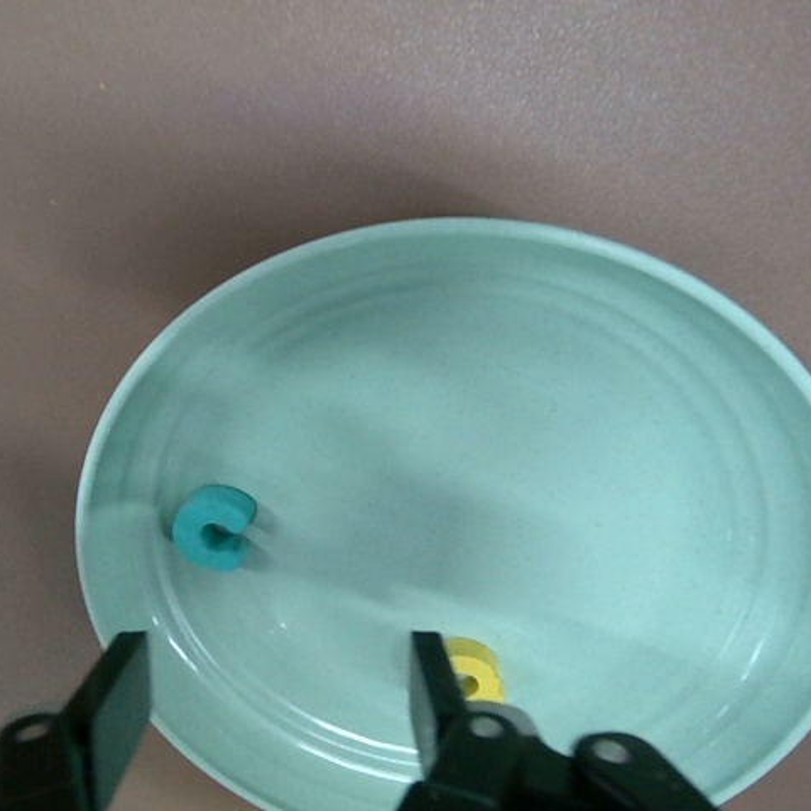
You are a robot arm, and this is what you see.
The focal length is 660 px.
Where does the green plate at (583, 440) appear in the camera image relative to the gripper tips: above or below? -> The green plate at (583, 440) appears above the gripper tips in the camera image.
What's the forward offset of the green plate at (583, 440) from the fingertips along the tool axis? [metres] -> 0.009 m from the fingertips.
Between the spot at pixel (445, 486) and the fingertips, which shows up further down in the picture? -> In the picture, the fingertips appear further down.
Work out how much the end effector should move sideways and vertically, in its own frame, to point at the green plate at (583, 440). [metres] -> The gripper should go 0.079 m to the right and 0.055 m up.
